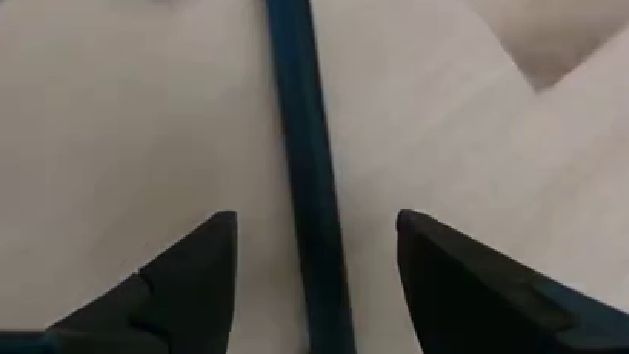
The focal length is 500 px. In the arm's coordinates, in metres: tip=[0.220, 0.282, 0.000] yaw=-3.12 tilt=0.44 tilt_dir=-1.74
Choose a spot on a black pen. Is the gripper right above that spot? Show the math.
Black pen: pixel (305, 174)
Where the gripper would land: (316, 228)
Gap right in the picture ~ -0.003 m
Gap up in the picture ~ 0.012 m
Picture right, in the arm's axes = (cos(yaw), sin(yaw)) = (cos(-3.12), sin(-3.12)) = (-1.000, -0.022)
Picture up, in the arm's axes = (-sin(yaw), cos(yaw)) = (0.022, -1.000)
Move = gap right * picture right + gap up * picture up = -0.003 * (-1.000, -0.022) + 0.012 * (0.022, -1.000) = (0.003, -0.012) m
New position = tip + move = (0.220, 0.282) + (0.003, -0.012) = (0.223, 0.270) m
Distance to move = sqrt(0.003**2 + (-0.012)**2) = 0.012 m
Lined up (within 0.02 m)? 0.012 < 0.02, so yes
